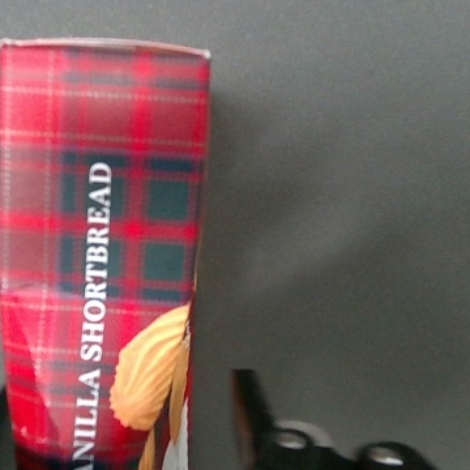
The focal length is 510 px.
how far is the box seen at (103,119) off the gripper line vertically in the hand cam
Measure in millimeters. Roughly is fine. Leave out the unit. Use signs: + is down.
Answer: -82
